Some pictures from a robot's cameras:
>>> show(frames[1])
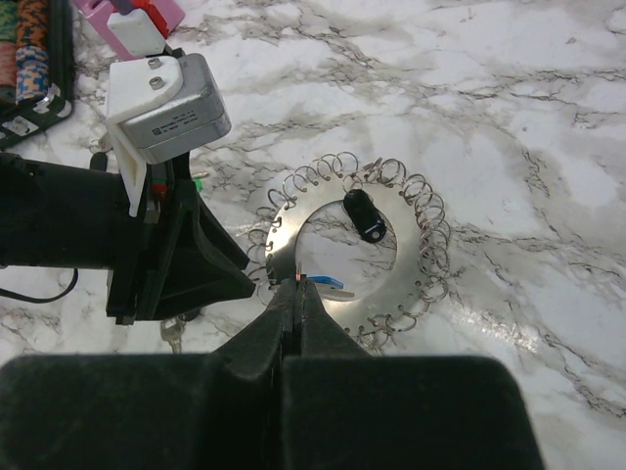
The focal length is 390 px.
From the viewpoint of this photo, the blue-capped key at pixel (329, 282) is 0.317 metres away.
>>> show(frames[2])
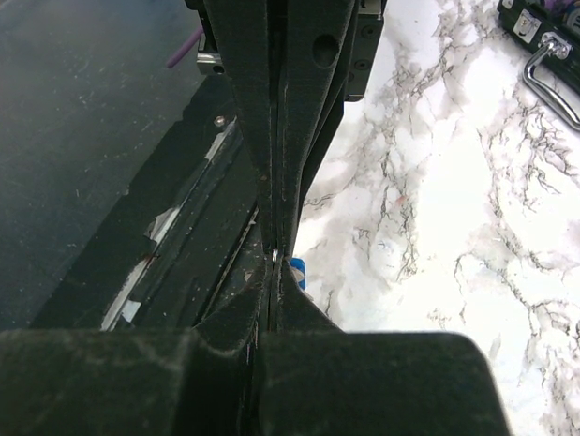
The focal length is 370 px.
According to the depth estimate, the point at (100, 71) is 0.447 metres from the camera.
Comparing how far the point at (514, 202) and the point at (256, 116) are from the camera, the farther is the point at (514, 202).
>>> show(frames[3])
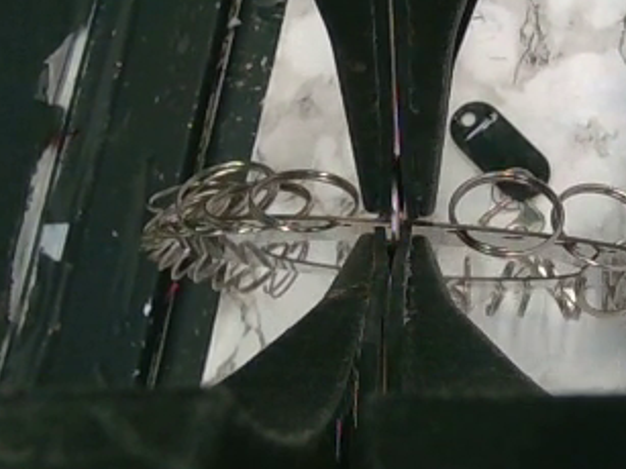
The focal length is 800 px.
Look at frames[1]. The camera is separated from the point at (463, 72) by 0.330 metres.
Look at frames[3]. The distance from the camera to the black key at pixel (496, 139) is 0.315 metres.
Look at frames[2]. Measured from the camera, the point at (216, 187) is 0.346 metres away.
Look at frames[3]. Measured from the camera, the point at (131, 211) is 0.365 metres away.
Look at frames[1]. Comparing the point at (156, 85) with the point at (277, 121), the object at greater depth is the point at (277, 121).
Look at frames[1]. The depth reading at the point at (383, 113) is 0.343 metres.
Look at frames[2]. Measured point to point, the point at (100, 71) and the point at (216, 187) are 0.244 metres apart.
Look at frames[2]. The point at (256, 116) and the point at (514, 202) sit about 0.283 metres from each other.
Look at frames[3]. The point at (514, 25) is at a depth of 0.320 metres.
